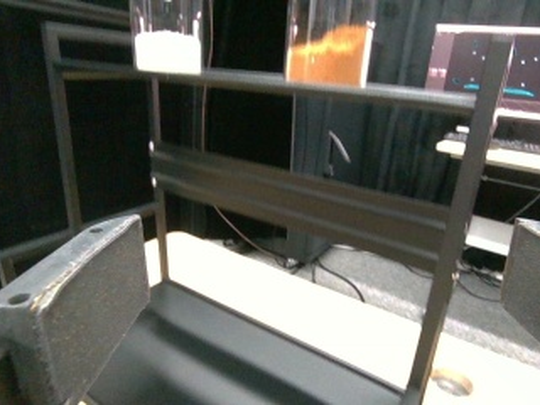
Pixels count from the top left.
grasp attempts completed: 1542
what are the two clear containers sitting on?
They're sitting on the top shelf of the dark rack.
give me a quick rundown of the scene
A dark metal rack stands on a light tabletop, with two clear containers of material on its top shelf. Gripper fingers show at the left and right edges. Behind it are dark curtains, loose cables on a grey floor, and a desk with a screen on the right.
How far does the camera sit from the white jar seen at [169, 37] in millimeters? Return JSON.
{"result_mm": 294}
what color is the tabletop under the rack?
The tabletop is a pale cream or off-white.
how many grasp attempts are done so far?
1542 grasp attempts have been completed.
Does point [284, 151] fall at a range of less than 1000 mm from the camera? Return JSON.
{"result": false}
